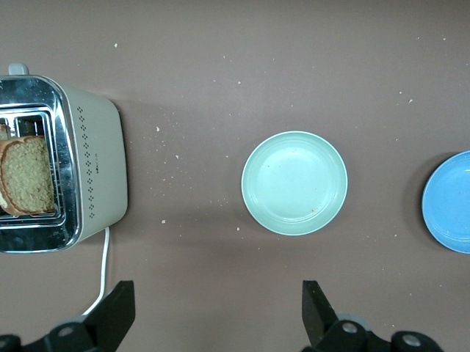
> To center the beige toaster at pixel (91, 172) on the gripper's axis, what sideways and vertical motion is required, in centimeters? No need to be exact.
21 centimeters left, then 5 centimeters up
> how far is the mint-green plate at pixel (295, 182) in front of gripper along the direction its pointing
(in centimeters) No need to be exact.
about 39 centimeters
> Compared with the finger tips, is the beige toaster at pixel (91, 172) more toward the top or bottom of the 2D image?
top
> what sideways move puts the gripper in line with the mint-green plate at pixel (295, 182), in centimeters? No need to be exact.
12 centimeters right
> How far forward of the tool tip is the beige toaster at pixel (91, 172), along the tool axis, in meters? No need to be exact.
about 0.27 meters
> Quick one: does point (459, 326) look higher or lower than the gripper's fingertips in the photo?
lower
